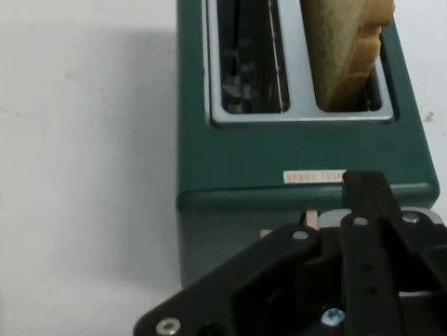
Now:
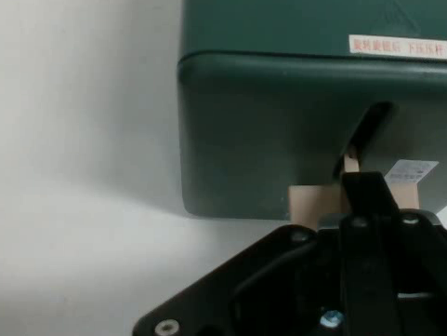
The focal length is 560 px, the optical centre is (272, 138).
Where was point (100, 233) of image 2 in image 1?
[119, 318]
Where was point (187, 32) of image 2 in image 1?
[181, 178]
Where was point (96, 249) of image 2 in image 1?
[117, 332]
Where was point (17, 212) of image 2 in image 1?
[54, 308]
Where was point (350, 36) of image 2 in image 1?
[284, 172]
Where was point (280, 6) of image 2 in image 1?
[238, 156]
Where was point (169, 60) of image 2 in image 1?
[165, 174]
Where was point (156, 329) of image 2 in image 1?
on the gripper
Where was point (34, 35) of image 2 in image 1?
[59, 165]
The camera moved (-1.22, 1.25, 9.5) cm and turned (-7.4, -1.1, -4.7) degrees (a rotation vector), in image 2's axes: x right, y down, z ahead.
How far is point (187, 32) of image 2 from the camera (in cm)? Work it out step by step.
Same point in image 1: (181, 178)
Lens distortion: small
With the camera's turn undone = (181, 178) rotated by (7.4, 1.1, 4.7) degrees = (192, 99)
Disparity in y = 99 - 32 = 67 px
Pixels from centre = 99 - 138 = -39 px
Depth = (focal length * move down - pixels from centre * move ahead) / disparity = (560 * 1.25 - (-39) * 9.5) / 67 = (700 - (-370.5)) / 67 = 1070.5 / 67 = 16.0 cm
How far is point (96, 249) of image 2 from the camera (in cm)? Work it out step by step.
Same point in image 1: (117, 332)
Lens distortion: small
With the camera's turn undone = (117, 332) rotated by (7.4, 1.1, 4.7) degrees = (122, 241)
Disparity in x = 122 - 96 = 26 px
Pixels from centre = 122 - 272 = -150 px
Depth = (focal length * move right - pixels from centre * move ahead) / disparity = (560 * (-1.22) - (-150) * 9.5) / 26 = (-683.2 - (-1425)) / 26 = 741.8 / 26 = 28.5 cm
